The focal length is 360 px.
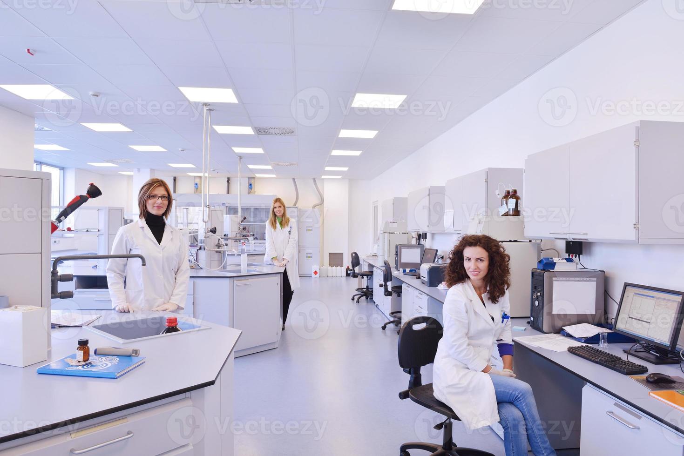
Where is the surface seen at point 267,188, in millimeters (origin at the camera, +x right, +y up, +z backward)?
(-2194, 1166, -10766)

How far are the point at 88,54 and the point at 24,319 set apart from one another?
9.37 ft

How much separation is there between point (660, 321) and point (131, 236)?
2.95 m

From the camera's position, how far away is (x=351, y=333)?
15.3 feet

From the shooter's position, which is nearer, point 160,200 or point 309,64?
point 160,200

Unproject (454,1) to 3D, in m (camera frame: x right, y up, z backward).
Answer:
(0.73, 1.48, -2.38)

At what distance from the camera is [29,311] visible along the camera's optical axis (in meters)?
1.31

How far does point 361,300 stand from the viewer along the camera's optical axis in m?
6.98

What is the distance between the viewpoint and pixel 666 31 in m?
2.10

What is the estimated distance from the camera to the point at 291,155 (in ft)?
24.1

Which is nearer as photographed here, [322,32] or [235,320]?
[322,32]

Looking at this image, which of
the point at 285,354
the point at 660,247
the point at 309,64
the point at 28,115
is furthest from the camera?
the point at 28,115

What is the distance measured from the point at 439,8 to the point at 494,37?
62 centimetres

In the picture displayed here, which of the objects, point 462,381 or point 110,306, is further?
point 110,306

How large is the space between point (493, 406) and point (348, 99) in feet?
11.3

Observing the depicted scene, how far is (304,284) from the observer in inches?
340

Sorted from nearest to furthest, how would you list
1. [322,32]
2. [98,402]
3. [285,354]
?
[98,402] < [322,32] < [285,354]

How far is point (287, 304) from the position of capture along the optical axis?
15.2ft

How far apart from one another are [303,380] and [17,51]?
3805mm

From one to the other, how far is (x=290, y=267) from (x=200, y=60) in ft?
8.07

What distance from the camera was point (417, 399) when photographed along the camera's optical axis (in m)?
1.86

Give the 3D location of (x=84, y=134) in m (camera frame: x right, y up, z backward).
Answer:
(-4.19, 1.52, -5.89)

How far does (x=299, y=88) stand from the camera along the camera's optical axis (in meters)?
3.87
